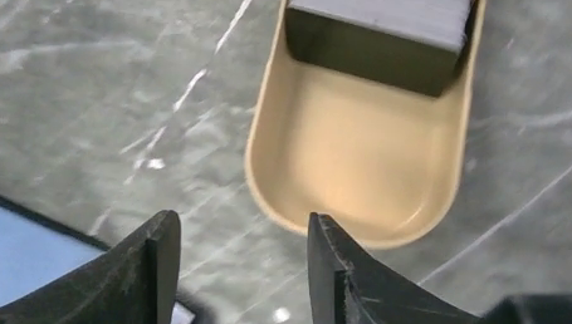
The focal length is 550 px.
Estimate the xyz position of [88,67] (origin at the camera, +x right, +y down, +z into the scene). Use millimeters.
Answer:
(-124, -59, 336)

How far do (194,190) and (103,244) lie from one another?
6.0 cm

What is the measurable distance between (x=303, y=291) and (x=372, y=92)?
11.8 centimetres

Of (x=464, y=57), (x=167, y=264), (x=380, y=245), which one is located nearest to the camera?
(x=167, y=264)

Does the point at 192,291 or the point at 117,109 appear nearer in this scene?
the point at 192,291

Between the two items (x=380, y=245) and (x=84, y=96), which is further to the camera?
(x=84, y=96)

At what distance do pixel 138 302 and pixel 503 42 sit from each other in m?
0.277

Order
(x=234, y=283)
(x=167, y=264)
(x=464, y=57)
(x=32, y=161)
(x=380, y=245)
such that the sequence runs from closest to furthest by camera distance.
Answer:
(x=167, y=264)
(x=380, y=245)
(x=464, y=57)
(x=234, y=283)
(x=32, y=161)

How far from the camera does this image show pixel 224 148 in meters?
0.317

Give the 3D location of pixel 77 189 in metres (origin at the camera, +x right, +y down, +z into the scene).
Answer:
(-0.125, 0.016, 0.320)

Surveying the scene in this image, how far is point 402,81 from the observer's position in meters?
0.299

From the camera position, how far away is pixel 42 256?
26.9 centimetres

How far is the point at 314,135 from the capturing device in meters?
0.310

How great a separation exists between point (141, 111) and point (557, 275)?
0.813 feet

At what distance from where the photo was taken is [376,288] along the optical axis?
0.089m

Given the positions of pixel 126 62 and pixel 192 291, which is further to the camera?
pixel 126 62

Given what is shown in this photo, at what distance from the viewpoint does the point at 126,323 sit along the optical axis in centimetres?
9.3

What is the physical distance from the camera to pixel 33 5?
349 mm

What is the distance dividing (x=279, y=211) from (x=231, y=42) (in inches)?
4.45

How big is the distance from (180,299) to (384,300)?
236 mm

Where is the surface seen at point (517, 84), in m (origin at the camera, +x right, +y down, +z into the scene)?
(0.129, -0.043, 0.309)

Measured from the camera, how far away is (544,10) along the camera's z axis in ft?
1.038

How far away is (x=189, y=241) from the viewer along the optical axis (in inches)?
12.12
